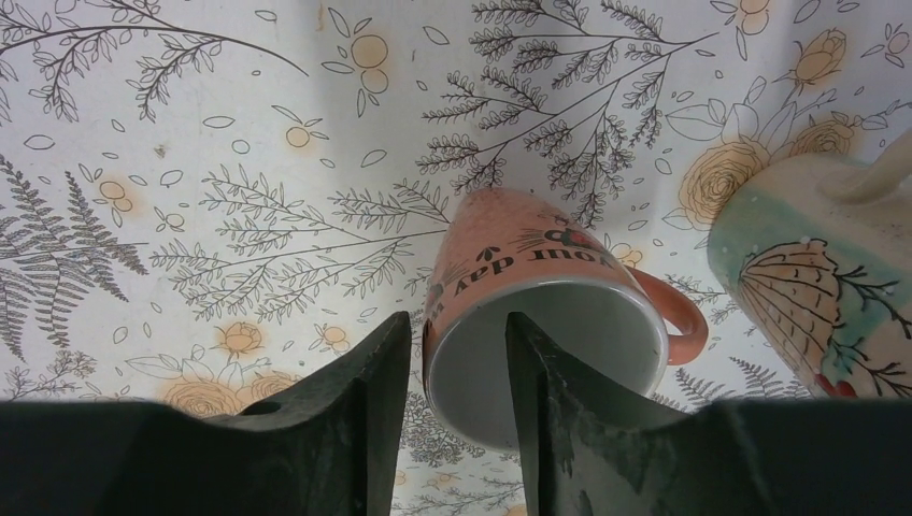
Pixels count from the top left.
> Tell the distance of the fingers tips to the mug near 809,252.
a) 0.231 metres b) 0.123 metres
b
